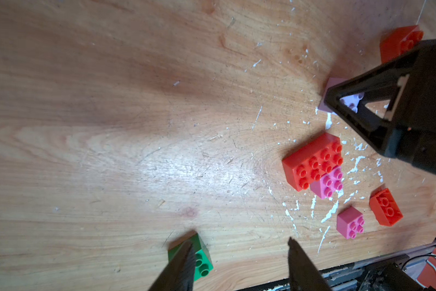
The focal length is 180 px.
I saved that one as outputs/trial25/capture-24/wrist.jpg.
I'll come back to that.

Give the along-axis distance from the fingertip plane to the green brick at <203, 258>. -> About 4.7 centimeters.
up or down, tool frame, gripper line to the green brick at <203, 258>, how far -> Down 8.0 centimeters.
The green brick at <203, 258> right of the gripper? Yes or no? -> No.
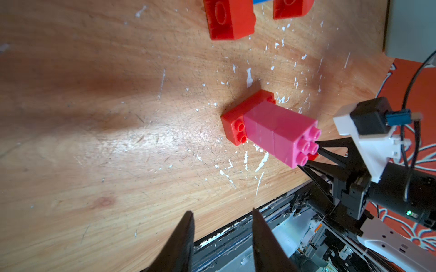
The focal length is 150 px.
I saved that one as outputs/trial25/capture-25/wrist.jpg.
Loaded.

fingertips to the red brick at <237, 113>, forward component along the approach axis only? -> About 8.7 centimeters.
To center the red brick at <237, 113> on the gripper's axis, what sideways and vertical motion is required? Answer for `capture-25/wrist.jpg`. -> Right 1.8 centimeters, up 3.2 centimeters.
